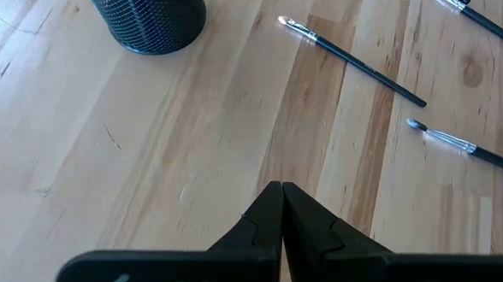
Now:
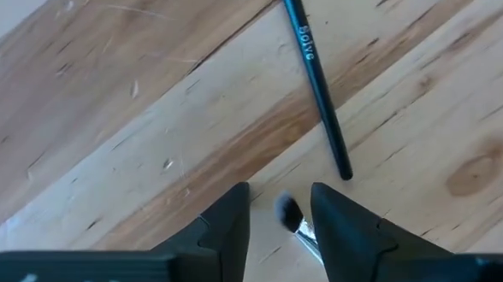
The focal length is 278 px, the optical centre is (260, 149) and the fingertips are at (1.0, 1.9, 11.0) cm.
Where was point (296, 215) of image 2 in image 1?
[422, 125]
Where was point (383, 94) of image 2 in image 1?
[407, 70]
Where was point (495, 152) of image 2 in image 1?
[471, 61]
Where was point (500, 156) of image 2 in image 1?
[474, 61]
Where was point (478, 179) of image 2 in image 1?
[476, 75]
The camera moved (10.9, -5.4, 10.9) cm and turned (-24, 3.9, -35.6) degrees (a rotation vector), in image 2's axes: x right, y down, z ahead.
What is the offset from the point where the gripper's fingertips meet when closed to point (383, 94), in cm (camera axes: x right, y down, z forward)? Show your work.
Same point in image 1: (407, 70)
Lens distortion: small
Without the rotation = (407, 70) rotated by (24, -3.9, 35.6) degrees = (461, 52)
Disparity in x = 461 - 383 = 78 px
Pixels from centre = 461 - 260 = 201 px
Depth = (focal length · move right - pixels from centre · move ahead) / disparity = (278 · 10.9 - 201 · 10.9) / 78 = (3030.2 - 2190.9) / 78 = 839.3 / 78 = 10.8 cm
Right of the camera = (x - centre x) · depth / focal length = (383 - 260) · 10.8 / 278 = 4.8 cm
Down from the camera = (y - centre y) · depth / focal length = (94 - 149) · 10.8 / 278 = -2.1 cm
From the fingertips = (right, down, depth) - fingertips = (4.8, -2.1, 10.8) - (1.0, 1.9, 11.0) = (3.8, -4.0, -0.2) cm
Would the fingertips close on that exact spot? no
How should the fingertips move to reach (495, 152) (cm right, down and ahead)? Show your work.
Same point in image 1: (471, 61)
Lens distortion: small
Without the rotation = (471, 61) rotated by (24, -3.9, 35.6) degrees = (515, 86)
Disparity in y = 86 - 152 = -66 px
Pixels from centre = 86 - 149 = -63 px
Depth = (focal length · move down - pixels from centre · move ahead) / disparity = (278 · (-5.4) - (-63) · 10.9) / (-66) = (-1501.2 - (-686.7)) / (-66) = -814.5 / (-66) = 12.3 cm
Right of the camera ≈ 10.6 cm
Down from the camera ≈ 0.2 cm
From the fingertips = (right, down, depth) - fingertips = (10.6, 0.2, 12.3) - (1.0, 1.9, 11.0) = (9.6, -1.7, 1.3) cm
Would the fingertips close on that exact spot? no
